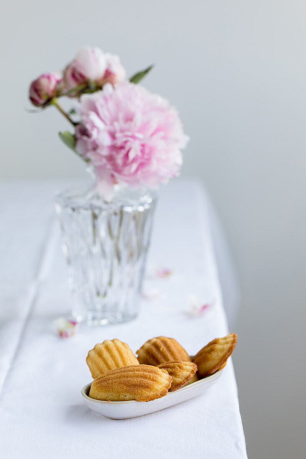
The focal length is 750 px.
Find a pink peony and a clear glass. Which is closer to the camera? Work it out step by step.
Pink peony: pixel (130, 137), depth ~ 74.3 cm
Clear glass: pixel (105, 251), depth ~ 85.1 cm
Depths: 74.3 < 85.1
Closer: pink peony
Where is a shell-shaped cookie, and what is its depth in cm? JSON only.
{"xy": [131, 384], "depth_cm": 62.6}
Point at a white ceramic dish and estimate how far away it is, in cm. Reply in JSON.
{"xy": [147, 405], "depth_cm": 63.2}
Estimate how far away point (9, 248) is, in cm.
112.5
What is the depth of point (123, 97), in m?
0.747
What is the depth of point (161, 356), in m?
0.683
